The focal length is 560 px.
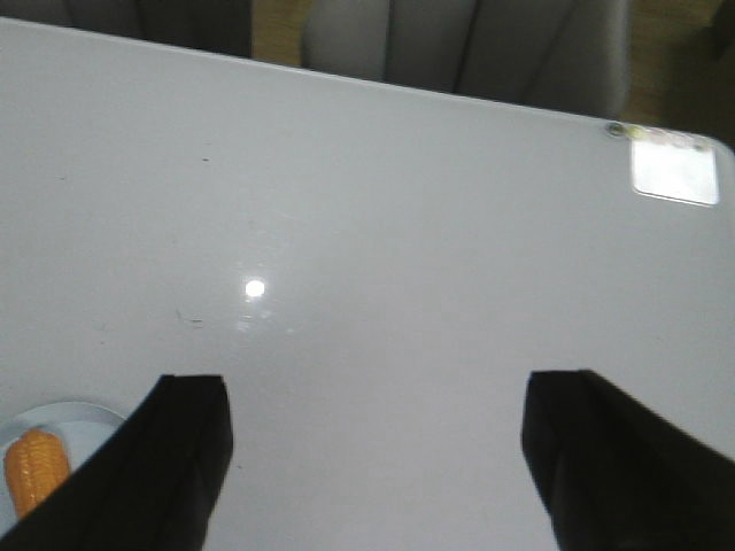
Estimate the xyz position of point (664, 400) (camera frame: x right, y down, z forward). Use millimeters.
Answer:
(307, 141, 583)

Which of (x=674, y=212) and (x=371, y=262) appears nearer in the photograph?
(x=371, y=262)

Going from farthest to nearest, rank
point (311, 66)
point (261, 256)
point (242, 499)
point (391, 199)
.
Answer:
point (311, 66)
point (391, 199)
point (261, 256)
point (242, 499)

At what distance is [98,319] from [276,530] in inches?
10.96

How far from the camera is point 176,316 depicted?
0.594 meters

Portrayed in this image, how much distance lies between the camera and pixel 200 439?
0.094 meters

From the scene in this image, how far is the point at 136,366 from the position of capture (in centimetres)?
56.4

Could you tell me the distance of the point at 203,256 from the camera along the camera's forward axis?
0.633m

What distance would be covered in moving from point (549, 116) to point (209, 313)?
519mm

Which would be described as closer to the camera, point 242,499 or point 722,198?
point 242,499

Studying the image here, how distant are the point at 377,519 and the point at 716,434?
1.147 feet

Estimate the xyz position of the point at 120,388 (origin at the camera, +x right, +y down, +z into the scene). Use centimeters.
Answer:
(-23.6, 12.2, 55.2)

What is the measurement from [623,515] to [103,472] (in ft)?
0.243

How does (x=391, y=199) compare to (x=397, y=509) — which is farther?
(x=391, y=199)

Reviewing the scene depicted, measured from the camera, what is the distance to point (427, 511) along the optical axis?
513 millimetres

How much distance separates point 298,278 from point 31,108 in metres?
0.419

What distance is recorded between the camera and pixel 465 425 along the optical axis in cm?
55.6

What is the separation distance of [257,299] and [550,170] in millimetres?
405

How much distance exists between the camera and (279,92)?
76.7cm

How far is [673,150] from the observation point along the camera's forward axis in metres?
0.759

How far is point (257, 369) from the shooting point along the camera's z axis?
0.570 metres

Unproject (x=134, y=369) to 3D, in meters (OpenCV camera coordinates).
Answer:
(-0.226, 0.106, 0.563)

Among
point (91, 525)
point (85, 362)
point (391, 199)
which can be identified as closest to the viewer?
point (91, 525)
